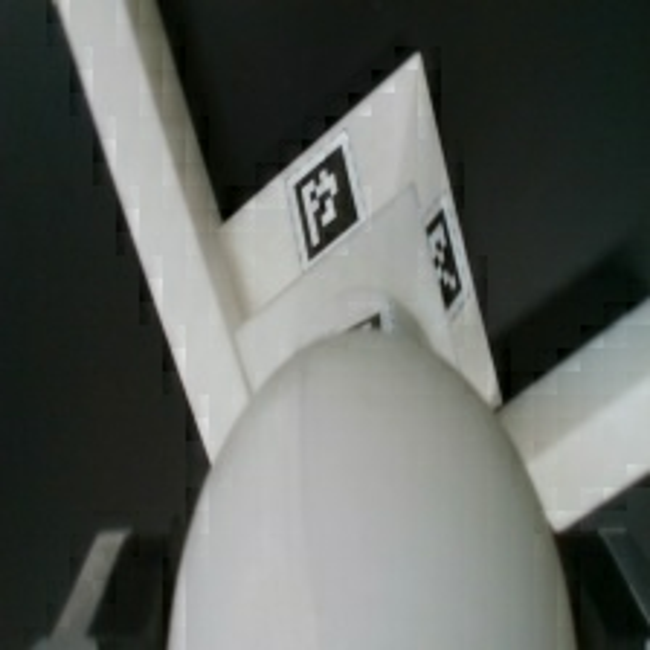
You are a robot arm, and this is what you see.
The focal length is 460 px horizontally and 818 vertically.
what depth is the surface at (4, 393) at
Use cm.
20.3 centimetres
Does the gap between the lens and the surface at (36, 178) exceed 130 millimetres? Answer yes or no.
Yes
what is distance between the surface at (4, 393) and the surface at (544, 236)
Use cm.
23.3 centimetres
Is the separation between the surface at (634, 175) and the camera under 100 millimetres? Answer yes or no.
No
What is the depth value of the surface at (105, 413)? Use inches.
8.0 inches
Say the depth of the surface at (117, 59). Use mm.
149 millimetres
